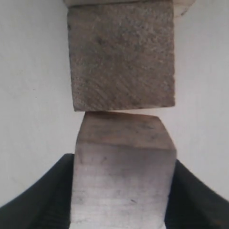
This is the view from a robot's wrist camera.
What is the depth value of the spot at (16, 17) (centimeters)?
~15.2 cm
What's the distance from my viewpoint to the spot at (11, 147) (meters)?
~0.162 m
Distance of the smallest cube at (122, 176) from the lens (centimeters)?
~9.0 cm
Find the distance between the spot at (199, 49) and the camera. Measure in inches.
~5.8 in
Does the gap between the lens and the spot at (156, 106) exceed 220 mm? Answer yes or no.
No
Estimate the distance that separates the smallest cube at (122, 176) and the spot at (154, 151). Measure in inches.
~0.6 in
